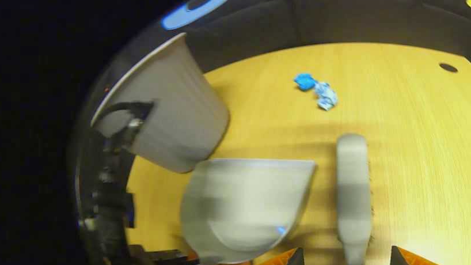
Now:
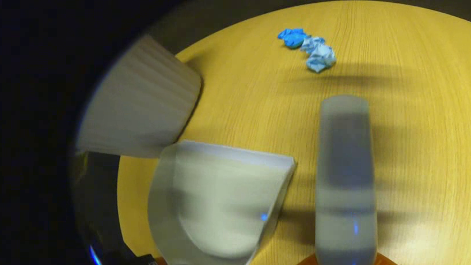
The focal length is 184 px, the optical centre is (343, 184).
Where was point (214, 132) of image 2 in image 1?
[244, 151]
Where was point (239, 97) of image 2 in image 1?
[265, 126]
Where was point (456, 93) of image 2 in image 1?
[424, 118]
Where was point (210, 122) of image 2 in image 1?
[240, 144]
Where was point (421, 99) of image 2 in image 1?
[398, 125]
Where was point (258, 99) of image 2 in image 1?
[282, 128]
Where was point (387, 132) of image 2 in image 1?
[378, 147]
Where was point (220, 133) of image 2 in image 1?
[250, 151]
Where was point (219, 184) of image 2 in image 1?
[251, 188]
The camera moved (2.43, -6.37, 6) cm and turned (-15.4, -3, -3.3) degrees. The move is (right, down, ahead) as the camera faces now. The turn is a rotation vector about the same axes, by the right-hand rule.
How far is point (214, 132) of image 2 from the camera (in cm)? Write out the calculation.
Match in image 1: (244, 151)
Lens distortion: too large to triangulate
Depth by eye ≈ 18.5 cm
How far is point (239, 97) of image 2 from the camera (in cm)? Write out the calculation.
Match in image 1: (265, 126)
Lens distortion: too large to triangulate
Depth by eye ≈ 18.7 cm
